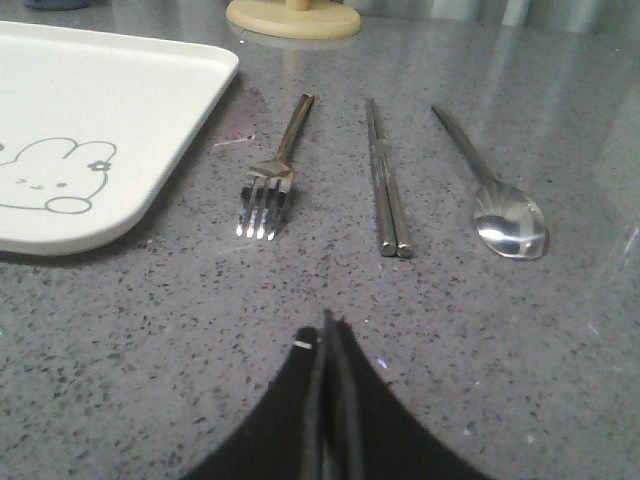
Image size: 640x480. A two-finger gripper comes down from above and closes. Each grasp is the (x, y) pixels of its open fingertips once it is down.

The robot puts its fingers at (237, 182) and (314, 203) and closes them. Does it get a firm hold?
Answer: Yes

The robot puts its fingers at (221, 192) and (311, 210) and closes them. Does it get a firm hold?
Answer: Yes

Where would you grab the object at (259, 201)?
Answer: [[228, 186], [312, 209]]

